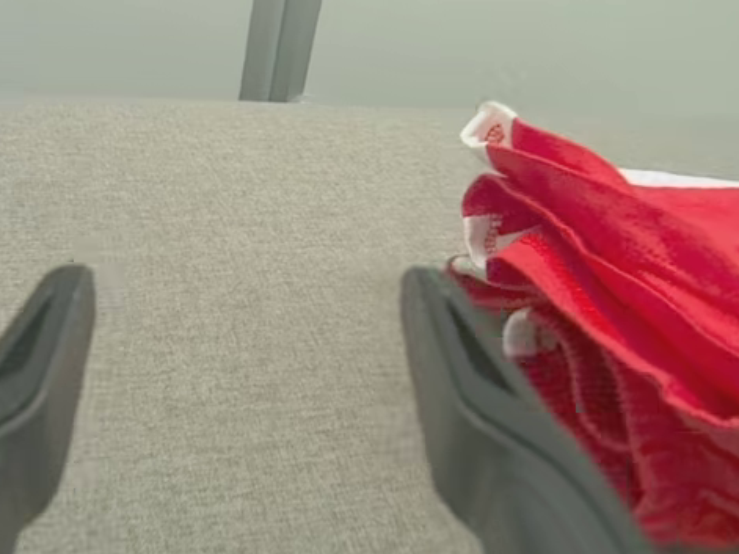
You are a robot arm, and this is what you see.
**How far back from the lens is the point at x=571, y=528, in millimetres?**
Estimated at 77 mm.

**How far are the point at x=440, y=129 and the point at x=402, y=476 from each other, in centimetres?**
The distance is about 22.8 cm.

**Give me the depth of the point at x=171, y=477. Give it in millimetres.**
Approximately 197 mm.

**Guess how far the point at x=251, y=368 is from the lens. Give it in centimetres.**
Close to 23.6 cm.

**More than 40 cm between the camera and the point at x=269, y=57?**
Yes.

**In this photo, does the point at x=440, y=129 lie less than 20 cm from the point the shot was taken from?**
No.

